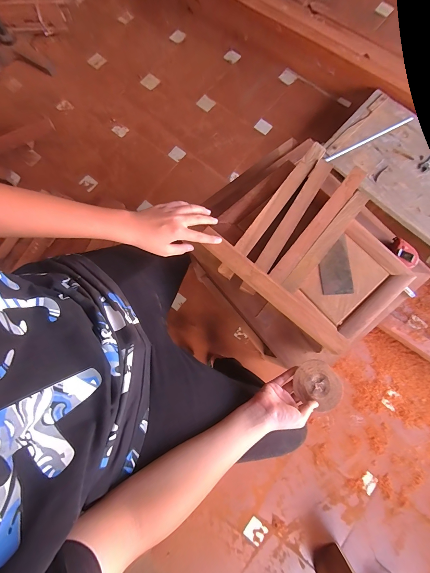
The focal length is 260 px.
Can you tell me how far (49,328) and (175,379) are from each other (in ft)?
0.695

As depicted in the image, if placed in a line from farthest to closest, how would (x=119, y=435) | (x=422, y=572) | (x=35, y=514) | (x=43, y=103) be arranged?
(x=43, y=103)
(x=422, y=572)
(x=119, y=435)
(x=35, y=514)

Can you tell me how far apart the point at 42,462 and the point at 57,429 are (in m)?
0.028

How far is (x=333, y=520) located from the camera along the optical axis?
0.928m

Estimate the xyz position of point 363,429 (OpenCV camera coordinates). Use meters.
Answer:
(0.562, 0.538, 0.992)

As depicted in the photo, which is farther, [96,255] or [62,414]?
[96,255]

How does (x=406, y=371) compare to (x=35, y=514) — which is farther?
(x=406, y=371)

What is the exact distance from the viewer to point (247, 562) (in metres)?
0.908

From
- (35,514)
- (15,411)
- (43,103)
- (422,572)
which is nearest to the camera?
(35,514)

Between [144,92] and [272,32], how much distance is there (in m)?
0.691

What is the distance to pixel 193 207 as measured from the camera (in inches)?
19.30

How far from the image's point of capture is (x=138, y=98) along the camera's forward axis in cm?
136.7

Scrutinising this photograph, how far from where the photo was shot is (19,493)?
0.674ft

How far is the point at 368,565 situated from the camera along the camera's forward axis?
92.0cm

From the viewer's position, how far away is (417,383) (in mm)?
1035

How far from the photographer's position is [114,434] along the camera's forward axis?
330 mm

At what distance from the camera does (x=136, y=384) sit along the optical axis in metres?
0.364

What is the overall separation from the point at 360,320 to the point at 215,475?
0.387m

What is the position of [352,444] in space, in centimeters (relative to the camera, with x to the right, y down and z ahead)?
(50.8, 58.4, 97.1)

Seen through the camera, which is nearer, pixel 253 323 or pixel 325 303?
pixel 325 303

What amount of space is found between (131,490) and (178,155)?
127.6cm

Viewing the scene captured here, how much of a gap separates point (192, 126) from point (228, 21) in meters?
0.626

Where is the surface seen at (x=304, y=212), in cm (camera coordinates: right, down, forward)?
(18.9, -15.6, 55.5)
